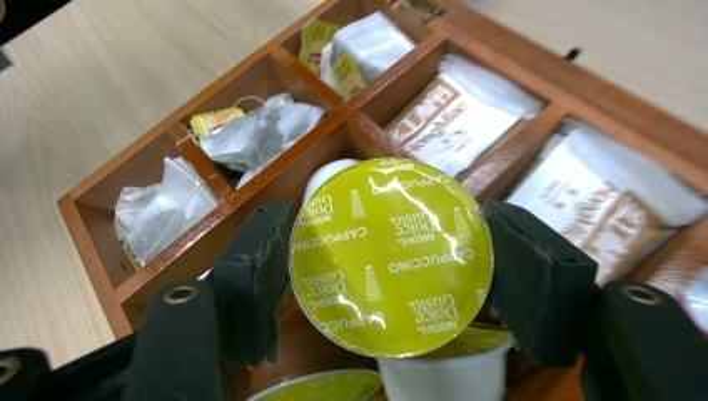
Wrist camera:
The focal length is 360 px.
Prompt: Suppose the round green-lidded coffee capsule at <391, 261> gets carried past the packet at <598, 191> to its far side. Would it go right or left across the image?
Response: Right.

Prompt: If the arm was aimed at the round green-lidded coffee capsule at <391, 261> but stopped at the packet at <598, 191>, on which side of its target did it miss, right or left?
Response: Right.

